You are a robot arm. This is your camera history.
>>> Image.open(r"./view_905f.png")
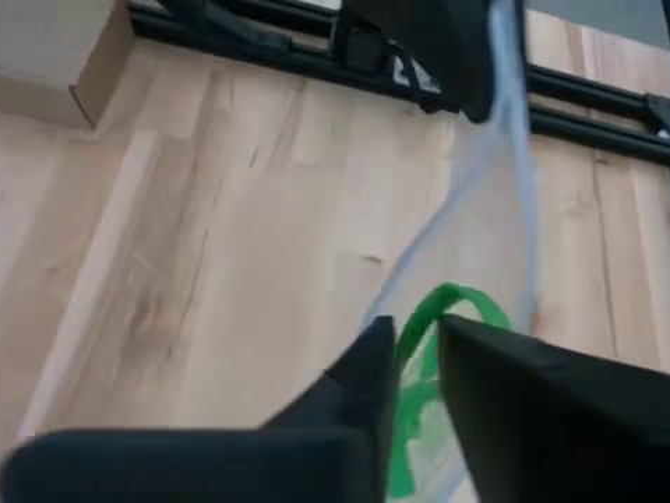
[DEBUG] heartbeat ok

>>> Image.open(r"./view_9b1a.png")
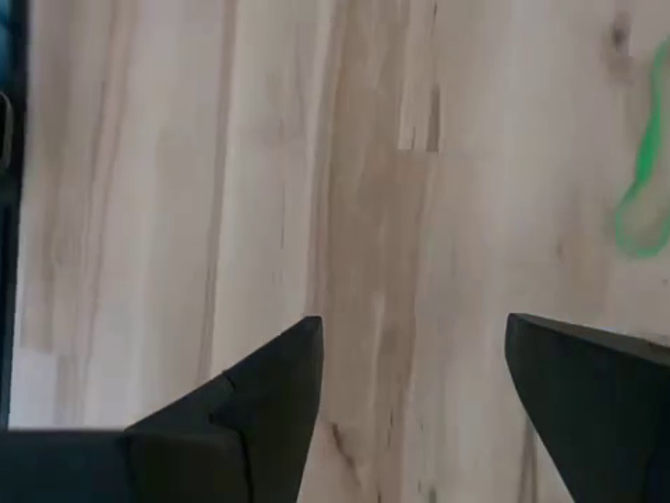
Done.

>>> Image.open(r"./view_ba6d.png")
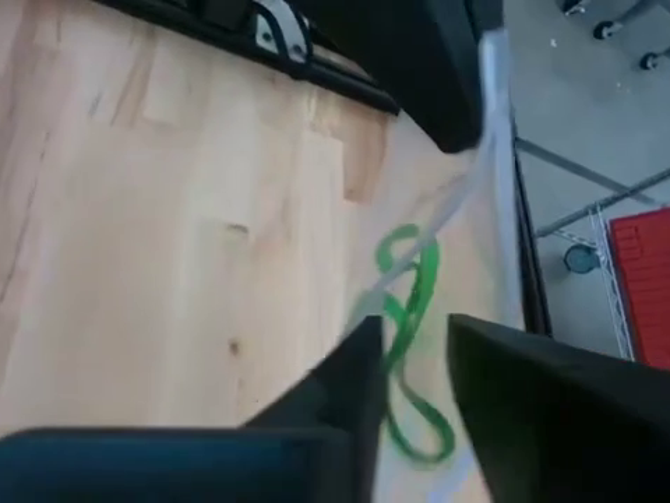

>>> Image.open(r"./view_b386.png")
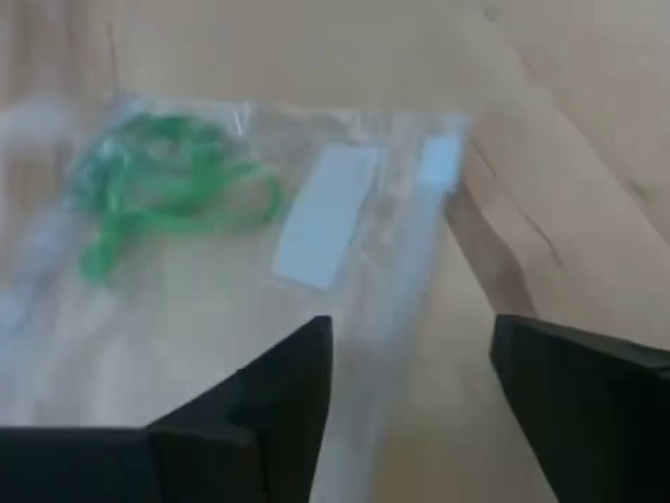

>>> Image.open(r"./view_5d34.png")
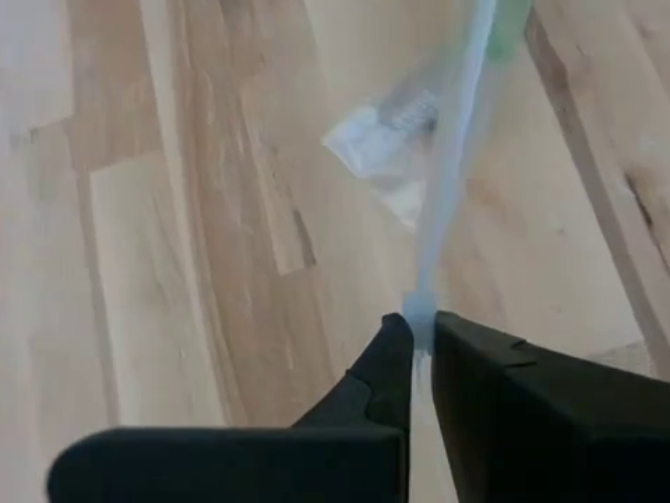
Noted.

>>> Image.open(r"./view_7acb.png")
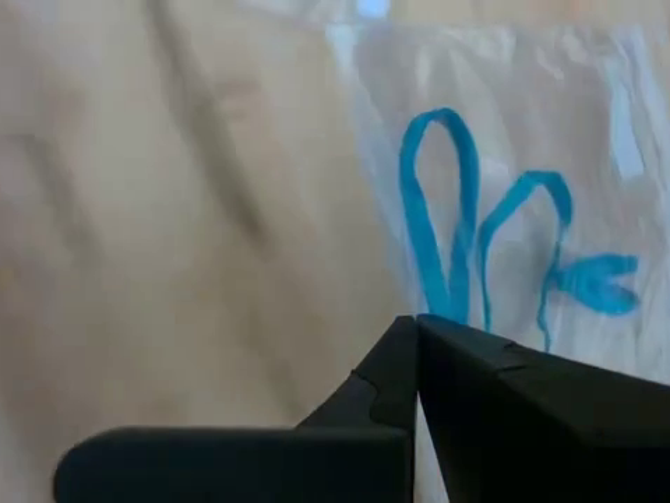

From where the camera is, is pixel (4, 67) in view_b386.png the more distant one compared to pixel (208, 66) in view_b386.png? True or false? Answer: true
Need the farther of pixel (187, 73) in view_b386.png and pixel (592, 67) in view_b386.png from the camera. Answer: pixel (187, 73) in view_b386.png
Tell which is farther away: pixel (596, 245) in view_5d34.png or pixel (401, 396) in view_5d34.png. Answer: pixel (596, 245) in view_5d34.png
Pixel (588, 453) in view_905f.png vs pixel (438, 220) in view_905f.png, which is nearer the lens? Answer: pixel (588, 453) in view_905f.png
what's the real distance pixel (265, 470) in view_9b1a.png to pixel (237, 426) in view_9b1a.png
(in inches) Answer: 0.6
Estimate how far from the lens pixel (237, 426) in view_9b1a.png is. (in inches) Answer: 2.4
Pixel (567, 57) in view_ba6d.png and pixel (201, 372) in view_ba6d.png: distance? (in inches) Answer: 114.3
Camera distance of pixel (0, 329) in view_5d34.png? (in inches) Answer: 9.3
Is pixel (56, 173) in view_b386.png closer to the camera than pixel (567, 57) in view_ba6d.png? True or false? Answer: true
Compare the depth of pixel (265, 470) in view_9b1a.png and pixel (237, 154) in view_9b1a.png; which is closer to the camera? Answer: pixel (265, 470) in view_9b1a.png
